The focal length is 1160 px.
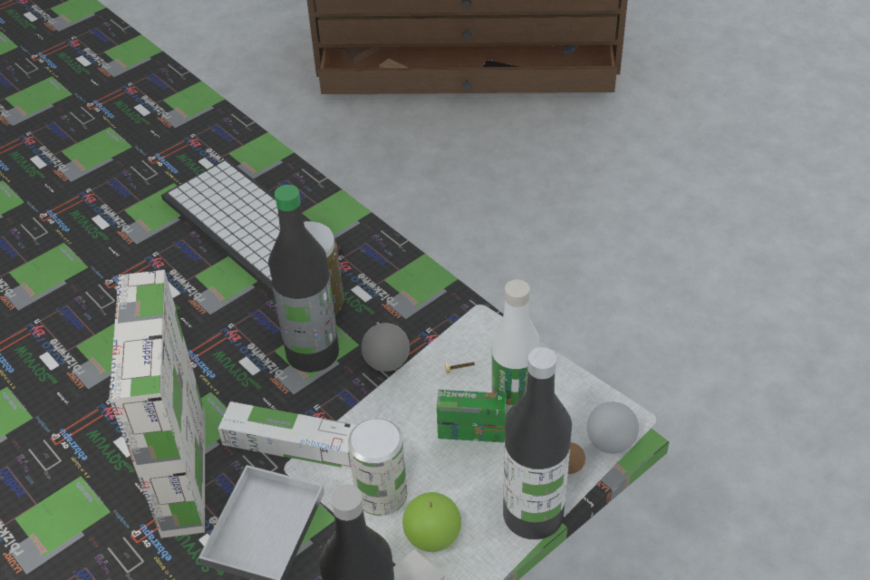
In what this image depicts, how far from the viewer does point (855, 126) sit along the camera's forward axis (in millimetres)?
3153

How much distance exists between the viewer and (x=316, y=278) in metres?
1.502

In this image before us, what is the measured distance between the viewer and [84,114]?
204.3 centimetres

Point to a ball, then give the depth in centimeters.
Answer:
(613, 427), 146.8 centimeters

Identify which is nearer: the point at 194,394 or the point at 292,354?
the point at 194,394

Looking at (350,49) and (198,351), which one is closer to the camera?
(198,351)

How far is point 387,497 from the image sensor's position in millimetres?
1427

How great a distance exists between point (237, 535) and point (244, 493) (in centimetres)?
6.1

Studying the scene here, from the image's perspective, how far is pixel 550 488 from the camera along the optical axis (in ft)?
4.434

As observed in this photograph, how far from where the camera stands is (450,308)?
5.572ft

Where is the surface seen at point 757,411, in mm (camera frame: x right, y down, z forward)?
(693, 262, 2501)

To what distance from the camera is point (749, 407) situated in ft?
8.234

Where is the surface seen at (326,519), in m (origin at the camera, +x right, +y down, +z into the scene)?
(-0.136, 0.288, 1.457)

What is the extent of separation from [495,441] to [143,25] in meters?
2.496

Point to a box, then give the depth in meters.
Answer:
(159, 403), 1.260 meters

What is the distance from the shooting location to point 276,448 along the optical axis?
151.3 cm

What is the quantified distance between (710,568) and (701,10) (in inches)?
76.16

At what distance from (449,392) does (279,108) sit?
6.398 feet

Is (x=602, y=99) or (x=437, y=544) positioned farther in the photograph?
(x=602, y=99)
